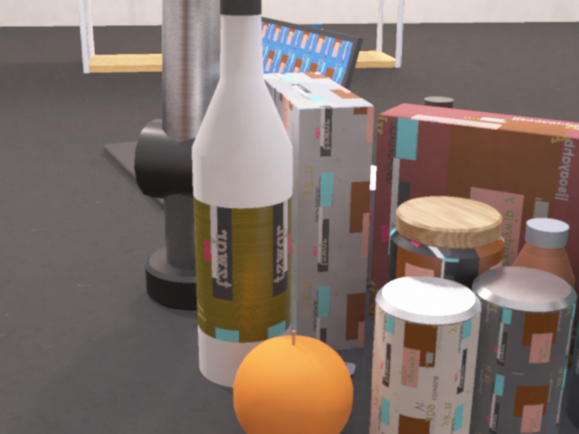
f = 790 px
Operator: For my depth test, please say which of the can at pixel <521, 351> and the box at pixel <327, 204> is the farther object.
Robot: box
Operator: Where along the depth axis is the spot at pixel <36, 270>, counting from the camera (millimetres)? Digits only.
Robot: 840
Operator: please estimate depth for the bottle at pixel <242, 205>
[millimetres] Digits only.
Robot: 574
Operator: How much deeper does the spot at pixel <113, 179> sit in the image than the spot at pixel <391, 419> (millimetres)? Digits only.
Robot: 655
Operator: Which sits in front relative to the camera, the spot at pixel <522, 166> or the spot at pixel <341, 380>?
Robot: spot at pixel <341, 380>
